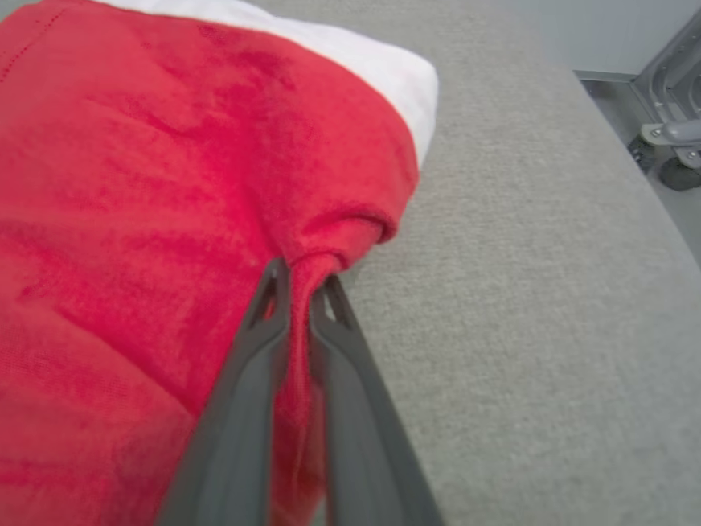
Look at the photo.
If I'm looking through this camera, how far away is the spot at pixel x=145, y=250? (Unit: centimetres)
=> 11.3cm
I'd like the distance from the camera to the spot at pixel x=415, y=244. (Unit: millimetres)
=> 147mm
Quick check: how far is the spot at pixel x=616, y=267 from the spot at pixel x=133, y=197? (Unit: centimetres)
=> 17.7cm
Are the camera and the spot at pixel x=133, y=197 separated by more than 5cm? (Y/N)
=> Y
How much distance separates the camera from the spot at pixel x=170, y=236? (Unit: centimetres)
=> 11.5cm
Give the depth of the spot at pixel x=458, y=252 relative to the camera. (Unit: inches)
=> 5.9in
